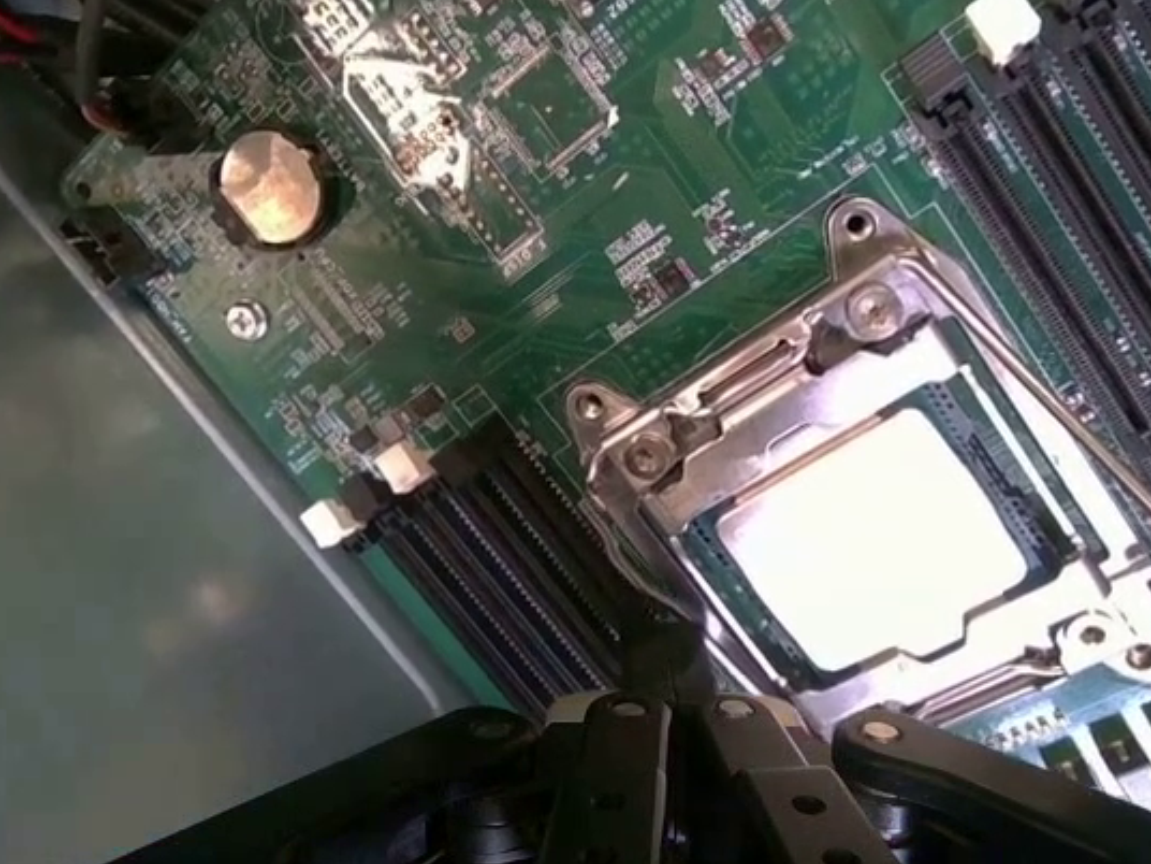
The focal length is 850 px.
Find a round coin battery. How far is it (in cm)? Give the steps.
Location: (269, 185)
Endpoints: (237, 138), (311, 230)
Apparent span = √((311 - 237)² + (230 - 138)²) = 118 px
Real span ≈ 2.0 cm
Depth = focal length · real span / apparent span = 850 · 2.0 / 118 = 14.4 cm
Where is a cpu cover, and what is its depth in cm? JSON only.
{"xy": [853, 385], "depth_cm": 13.8}
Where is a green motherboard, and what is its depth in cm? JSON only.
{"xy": [634, 164], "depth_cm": 14.1}
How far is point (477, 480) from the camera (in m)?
0.161
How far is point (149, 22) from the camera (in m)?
0.155
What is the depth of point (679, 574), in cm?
16.0
